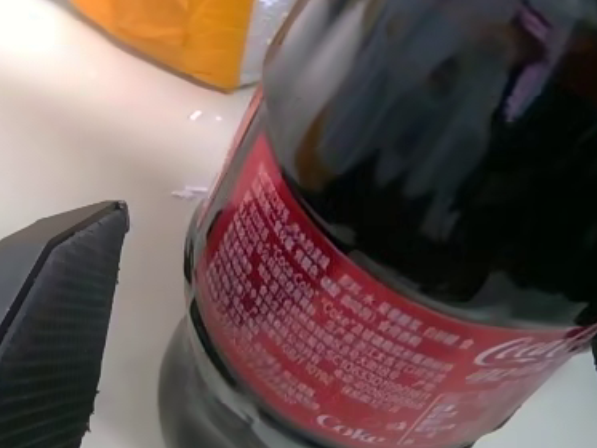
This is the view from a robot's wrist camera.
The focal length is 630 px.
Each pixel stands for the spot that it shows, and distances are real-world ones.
- straight-line distance the spot at pixel (72,125) to the spot at pixel (588,303): 0.150 m
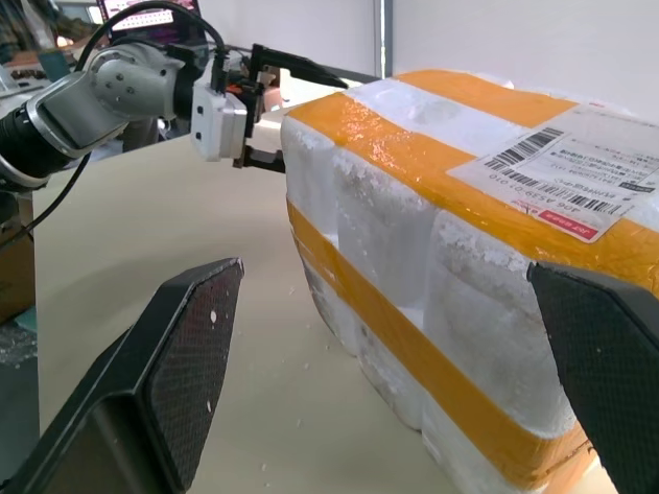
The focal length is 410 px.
- straight-line distance the spot at pixel (492,409) to the spot at pixel (170,478): 0.144 m
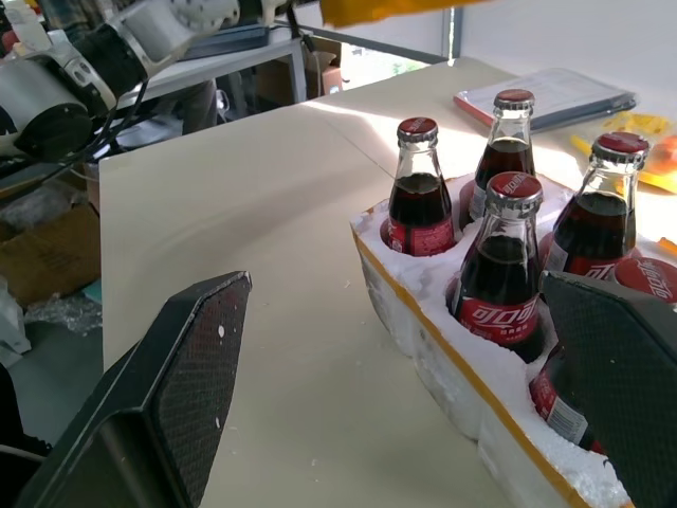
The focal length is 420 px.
- straight-line distance the spot at pixel (646,134) to the spot at pixel (52,73): 0.606 m
